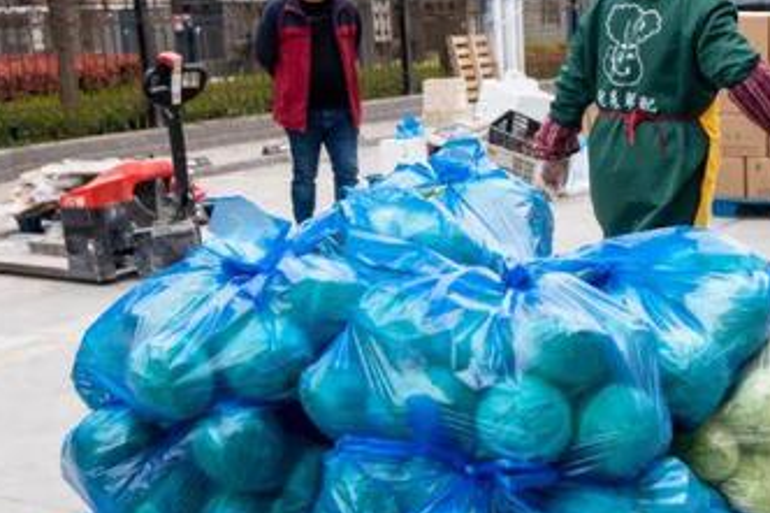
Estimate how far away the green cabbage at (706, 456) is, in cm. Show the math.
Endpoints: (694, 430), (732, 476)
Real span ≈ 11.6 cm
Apparent span = √((732 - 694)² + (476 - 430)²) = 60 px
Focal length ≈ 1390 px
Depth = focal length · real span / apparent span = 1390 · 11.6 / 60 = 268.7 cm
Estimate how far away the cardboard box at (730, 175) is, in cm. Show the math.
Endpoints: (732, 156), (733, 199)
Real span ≈ 30.2 cm
Apparent span = √((733 - 732)² + (199 - 156)²) = 43 px
Depth = focal length · real span / apparent span = 1390 · 30.2 / 43 = 976.2 cm
